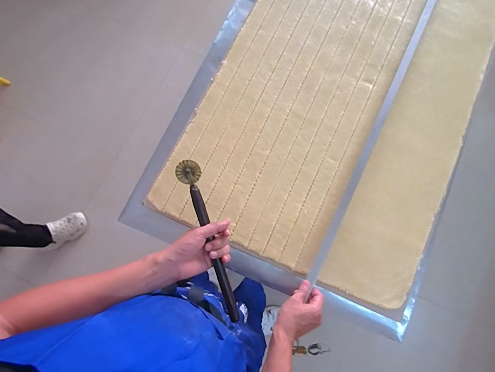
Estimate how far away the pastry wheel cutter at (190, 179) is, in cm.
54.7
